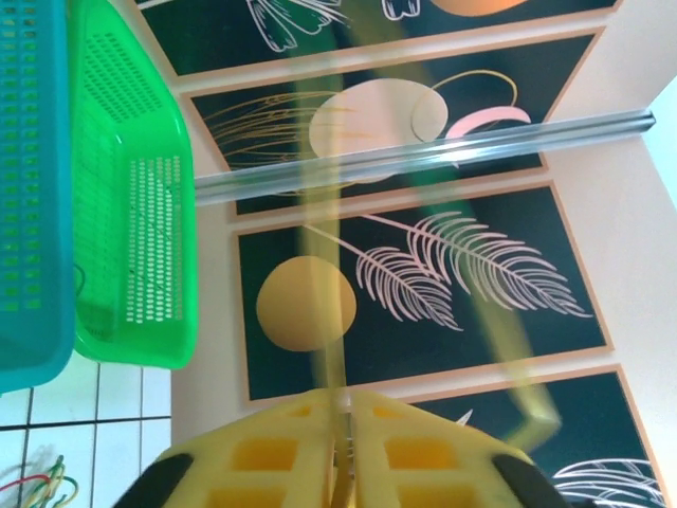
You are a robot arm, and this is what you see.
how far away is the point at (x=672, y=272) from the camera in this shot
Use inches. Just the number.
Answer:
28.7
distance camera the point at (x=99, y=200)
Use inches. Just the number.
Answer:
20.9
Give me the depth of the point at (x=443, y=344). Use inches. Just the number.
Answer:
28.4
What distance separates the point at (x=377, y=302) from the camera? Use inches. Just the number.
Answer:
29.7
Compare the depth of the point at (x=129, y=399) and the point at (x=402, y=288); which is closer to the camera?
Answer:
point at (x=129, y=399)
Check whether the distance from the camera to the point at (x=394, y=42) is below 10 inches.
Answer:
no
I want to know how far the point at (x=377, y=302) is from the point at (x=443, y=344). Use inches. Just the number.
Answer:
5.4
